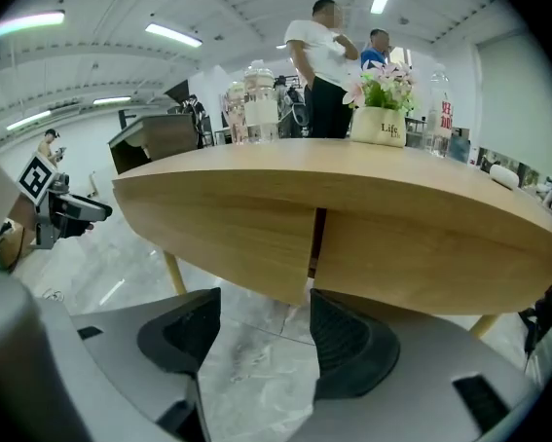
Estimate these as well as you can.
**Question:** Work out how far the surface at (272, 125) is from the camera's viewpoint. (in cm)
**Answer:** 30.6 cm

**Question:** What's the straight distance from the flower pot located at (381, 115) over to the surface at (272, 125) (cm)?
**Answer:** 23.4 cm

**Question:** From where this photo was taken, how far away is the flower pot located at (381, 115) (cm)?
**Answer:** 22.0 cm

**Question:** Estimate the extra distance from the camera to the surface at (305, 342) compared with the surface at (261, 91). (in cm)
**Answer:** 8.0 cm

